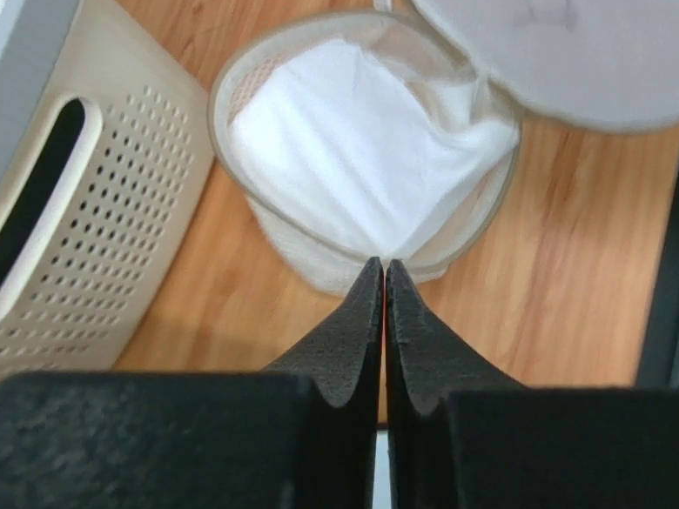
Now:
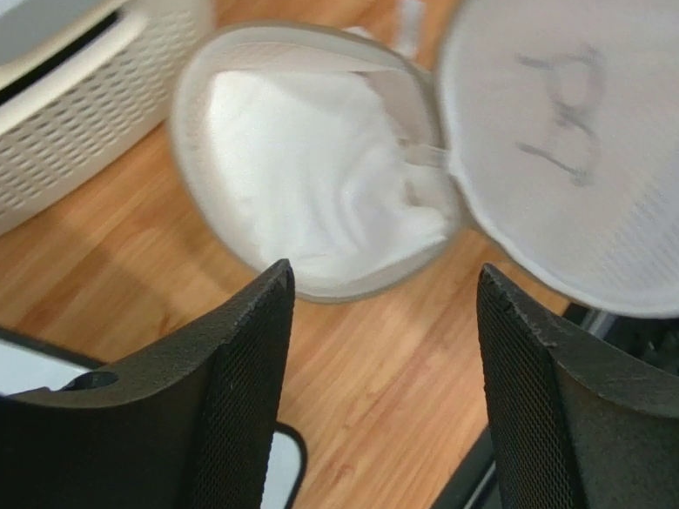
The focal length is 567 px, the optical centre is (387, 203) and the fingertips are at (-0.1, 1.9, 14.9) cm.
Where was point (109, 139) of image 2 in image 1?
[156, 232]
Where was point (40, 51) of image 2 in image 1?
[15, 183]
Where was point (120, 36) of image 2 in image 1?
[88, 139]
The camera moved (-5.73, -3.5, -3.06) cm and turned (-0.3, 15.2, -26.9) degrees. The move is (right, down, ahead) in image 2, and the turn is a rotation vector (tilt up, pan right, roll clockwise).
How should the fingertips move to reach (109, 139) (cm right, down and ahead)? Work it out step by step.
Same point in image 1: (156, 232)
Lens distortion: small
Without the rotation = (156, 232) rotated by (0.3, -15.2, 26.9) degrees = (-25, 70)
Disparity in x = -25 − 109 = -134 px
Pixels from centre = -25 − 387 = -412 px
Depth = (focal length × move right − pixels from centre × move ahead) ÷ disparity = (567 × (-5.73) − (-412) × (-3.06)) ÷ (-134) = (-3248.91 − 1260.72) ÷ (-134) = -4509.63 ÷ (-134) = 33.7 cm
Right of the camera ≈ -16.7 cm
Down from the camera ≈ -3.8 cm
From the fingertips = (right, down, depth) − fingertips = (-16.7, -3.8, 33.7) − (-0.1, 1.9, 14.9) = (-16.6, -5.7, 18.8) cm
Would the fingertips close on that exact spot? no
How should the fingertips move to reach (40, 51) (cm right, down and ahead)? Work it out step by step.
Same point in image 1: (15, 183)
Lens distortion: small
Without the rotation = (15, 183) rotated by (0.3, -15.2, 26.9) degrees = (-178, -73)
Disparity in x = -178 − 40 = -218 px
Pixels from centre = -178 − 387 = -565 px
Depth = (focal length × move right − pixels from centre × move ahead) ÷ disparity = (567 × (-5.73) − (-565) × (-3.06)) ÷ (-218) = (-3248.91 − 1728.9) ÷ (-218) = -4977.81 ÷ (-218) = 22.8 cm
Right of the camera ≈ -14.1 cm
Down from the camera ≈ -6.2 cm
From the fingertips = (right, down, depth) − fingertips = (-14.1, -6.2, 22.8) − (-0.1, 1.9, 14.9) = (-14.0, -8.1, 7.9) cm
Would the fingertips close on that exact spot? no
